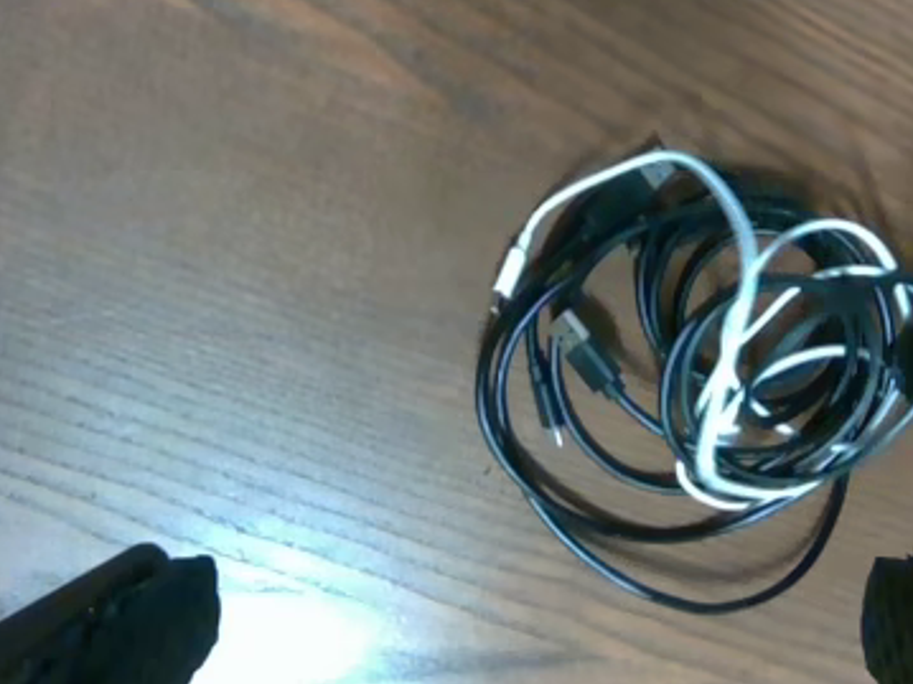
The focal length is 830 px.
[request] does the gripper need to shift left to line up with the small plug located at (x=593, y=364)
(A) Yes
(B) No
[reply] B
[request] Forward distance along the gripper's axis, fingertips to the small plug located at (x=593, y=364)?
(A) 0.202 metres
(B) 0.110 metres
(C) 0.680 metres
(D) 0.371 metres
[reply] A
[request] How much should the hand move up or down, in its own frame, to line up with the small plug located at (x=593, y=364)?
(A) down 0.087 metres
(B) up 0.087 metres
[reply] A
